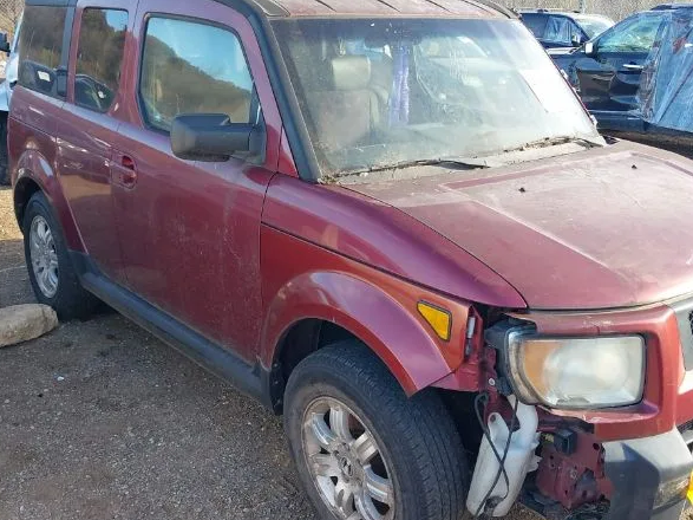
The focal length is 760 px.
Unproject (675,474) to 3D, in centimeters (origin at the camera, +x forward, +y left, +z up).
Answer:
(212, -93, -61)

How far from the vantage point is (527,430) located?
7.19 ft

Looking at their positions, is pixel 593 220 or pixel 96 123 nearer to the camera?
pixel 593 220

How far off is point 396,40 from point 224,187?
0.95 metres

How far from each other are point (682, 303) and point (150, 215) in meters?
2.34

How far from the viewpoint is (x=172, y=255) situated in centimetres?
349

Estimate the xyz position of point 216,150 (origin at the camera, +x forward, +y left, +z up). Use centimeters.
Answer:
(283, 47, 40)

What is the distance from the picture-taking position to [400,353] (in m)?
2.35

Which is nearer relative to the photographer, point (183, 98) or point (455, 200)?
point (455, 200)

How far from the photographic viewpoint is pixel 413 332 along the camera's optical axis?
2333mm

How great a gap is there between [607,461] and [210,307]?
184 centimetres

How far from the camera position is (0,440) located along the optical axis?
368cm

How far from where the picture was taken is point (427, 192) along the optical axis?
2666 mm

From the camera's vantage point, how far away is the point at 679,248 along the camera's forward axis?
7.90 ft

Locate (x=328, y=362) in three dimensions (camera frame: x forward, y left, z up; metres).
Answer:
(2.64, 0.06, -0.35)

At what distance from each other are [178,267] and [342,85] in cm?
114

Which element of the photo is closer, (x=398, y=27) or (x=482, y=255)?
(x=482, y=255)

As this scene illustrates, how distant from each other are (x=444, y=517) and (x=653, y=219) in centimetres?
122

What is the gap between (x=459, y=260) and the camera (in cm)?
226

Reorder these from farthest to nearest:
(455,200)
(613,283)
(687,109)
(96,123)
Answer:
(687,109), (96,123), (455,200), (613,283)

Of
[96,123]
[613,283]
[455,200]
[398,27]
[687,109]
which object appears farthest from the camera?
[687,109]

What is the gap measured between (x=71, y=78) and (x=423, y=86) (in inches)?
83.6

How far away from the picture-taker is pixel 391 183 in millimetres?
2748
